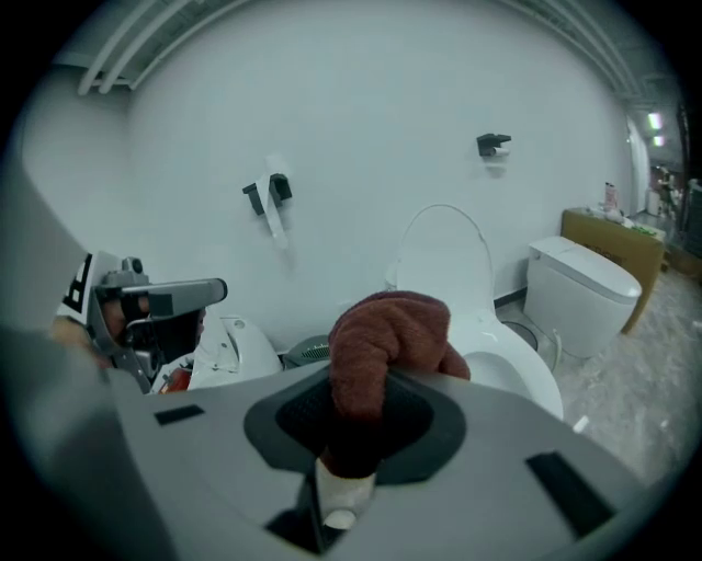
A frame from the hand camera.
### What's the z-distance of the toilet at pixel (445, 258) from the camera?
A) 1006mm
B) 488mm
B) 488mm

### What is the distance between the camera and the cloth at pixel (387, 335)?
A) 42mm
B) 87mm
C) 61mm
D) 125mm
B) 87mm

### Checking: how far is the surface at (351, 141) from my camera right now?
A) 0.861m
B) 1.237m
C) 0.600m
C) 0.600m

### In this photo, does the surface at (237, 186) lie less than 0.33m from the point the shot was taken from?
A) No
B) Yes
A) No

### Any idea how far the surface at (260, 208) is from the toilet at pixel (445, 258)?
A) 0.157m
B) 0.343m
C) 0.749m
C) 0.749m

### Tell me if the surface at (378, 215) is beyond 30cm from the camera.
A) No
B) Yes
B) Yes

